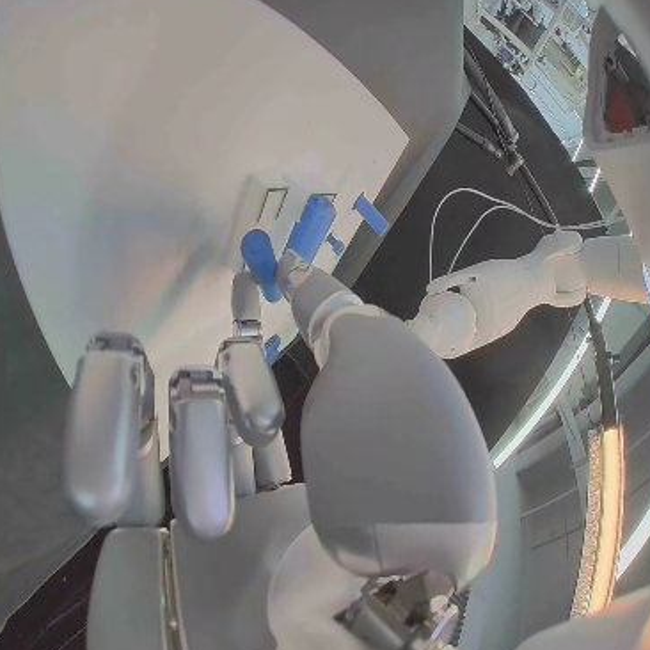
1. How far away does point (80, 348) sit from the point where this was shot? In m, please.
0.073
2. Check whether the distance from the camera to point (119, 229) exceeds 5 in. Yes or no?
No
